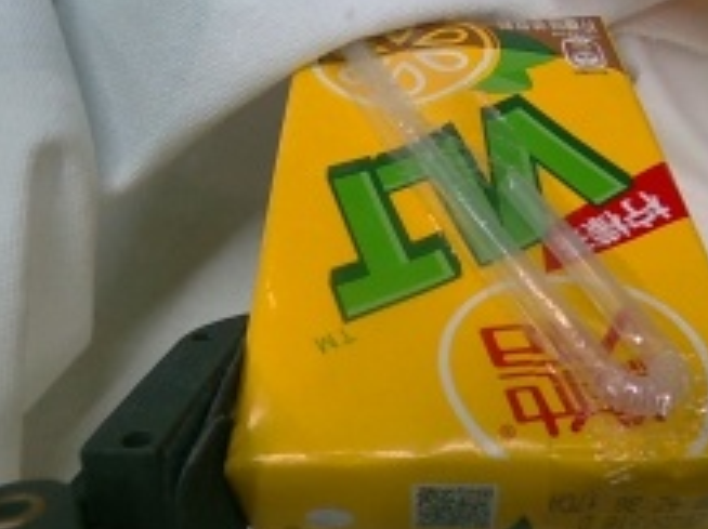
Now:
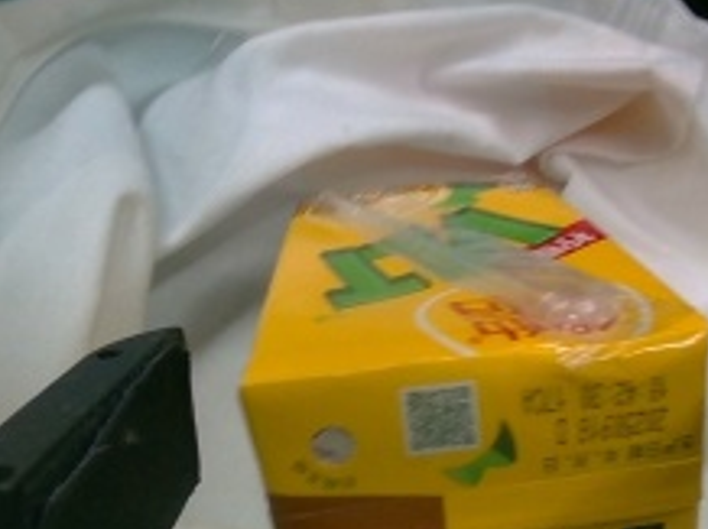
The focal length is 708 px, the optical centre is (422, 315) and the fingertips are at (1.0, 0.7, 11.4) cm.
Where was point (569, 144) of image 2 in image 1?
[645, 22]
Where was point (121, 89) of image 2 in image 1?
out of view
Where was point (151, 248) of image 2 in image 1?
[91, 200]
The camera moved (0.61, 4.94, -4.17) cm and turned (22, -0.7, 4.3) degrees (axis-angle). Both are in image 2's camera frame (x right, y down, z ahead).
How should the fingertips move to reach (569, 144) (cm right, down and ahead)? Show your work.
In image 1: (645, 22)
Lens distortion: small
Corrected for the turn = (645, 22) rotated by (-22, 0.7, -4.3) degrees = (625, 294)
Parallax in y = 294 - 144 = 150 px
Pixels from centre = 294 - 315 = -21 px
Depth = (focal length * move down - pixels from centre * move ahead) / parallax = (708 * 4.94 - (-21) * (-4.17)) / 150 = (3497.52 - 87.57) / 150 = 3409.95 / 150 = 22.7 cm
Right of the camera = (x - centre x) * depth / focal length = (569 - 422) * 22.7 / 708 = 4.7 cm
Down from the camera = (y - centre y) * depth / focal length = (144 - 315) * 22.7 / 708 = -5.5 cm
From the fingertips = (right, down, depth) - fingertips = (4.7, -5.5, 22.7) - (1.0, 0.7, 11.4) = (3.7, -6.2, 11.3) cm
Between the fingers? no
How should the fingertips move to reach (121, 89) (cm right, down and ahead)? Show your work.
In image 1: out of view, so can't triangulate
Estimated depth ≈ 19.2 cm
Right of the camera = (x - centre x) * depth / focal length = (121 - 422) * 19.2 / 708 = -8.2 cm
Down from the camera = (y - centre y) * depth / focal length = (89 - 315) * 19.2 / 708 = -6.1 cm
From the fingertips = (right, down, depth) - fingertips = (-8.2, -6.1, 19.2) - (1.0, 0.7, 11.4) = (-9.2, -6.8, 7.8) cm
Between the fingers? no
